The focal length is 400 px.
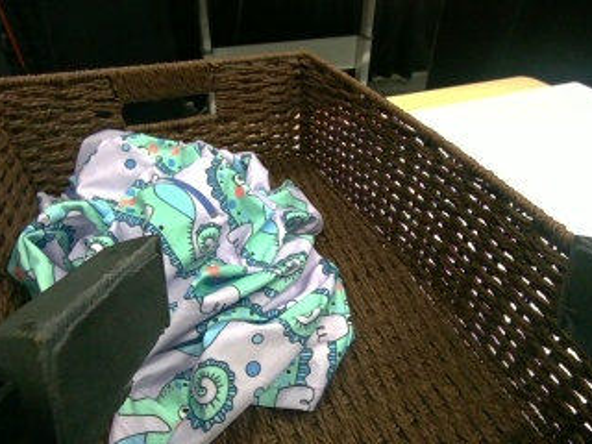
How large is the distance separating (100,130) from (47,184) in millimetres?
65

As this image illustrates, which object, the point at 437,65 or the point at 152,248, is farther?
the point at 437,65

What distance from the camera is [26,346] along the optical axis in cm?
5.5

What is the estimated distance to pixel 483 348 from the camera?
24.9 centimetres

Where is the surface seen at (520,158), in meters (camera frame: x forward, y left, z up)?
(0.492, -0.288, 0.082)

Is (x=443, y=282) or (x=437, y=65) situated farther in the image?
(x=437, y=65)

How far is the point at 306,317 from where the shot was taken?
228 millimetres

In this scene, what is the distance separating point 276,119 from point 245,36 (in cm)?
158.8

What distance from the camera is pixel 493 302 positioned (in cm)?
23.0

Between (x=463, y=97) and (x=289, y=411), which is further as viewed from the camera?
(x=463, y=97)

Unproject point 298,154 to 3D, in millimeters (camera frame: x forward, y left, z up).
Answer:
(445, -4, 74)

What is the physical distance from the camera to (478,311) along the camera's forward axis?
0.810 ft

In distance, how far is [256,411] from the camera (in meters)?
0.23

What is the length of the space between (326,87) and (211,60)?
102mm

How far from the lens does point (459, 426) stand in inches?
8.65

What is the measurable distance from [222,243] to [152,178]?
0.288 feet

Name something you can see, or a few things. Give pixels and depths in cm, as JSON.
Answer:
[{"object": "cloth", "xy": [213, 269], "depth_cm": 22.7}, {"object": "basket wall", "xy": [454, 185], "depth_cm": 23.9}]

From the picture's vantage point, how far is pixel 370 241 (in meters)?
0.34
